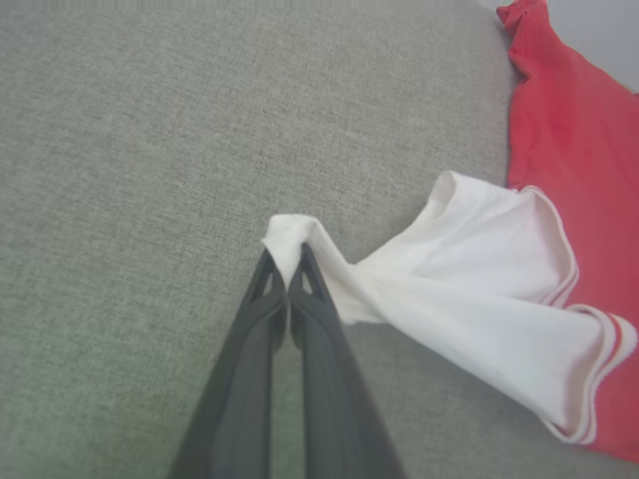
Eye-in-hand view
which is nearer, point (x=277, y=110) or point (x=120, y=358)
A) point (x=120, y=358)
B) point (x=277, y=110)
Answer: A
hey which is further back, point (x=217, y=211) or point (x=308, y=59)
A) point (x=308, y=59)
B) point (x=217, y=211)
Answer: A
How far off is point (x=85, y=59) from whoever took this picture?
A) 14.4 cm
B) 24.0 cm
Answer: A
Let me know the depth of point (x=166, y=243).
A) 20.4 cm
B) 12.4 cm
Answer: B
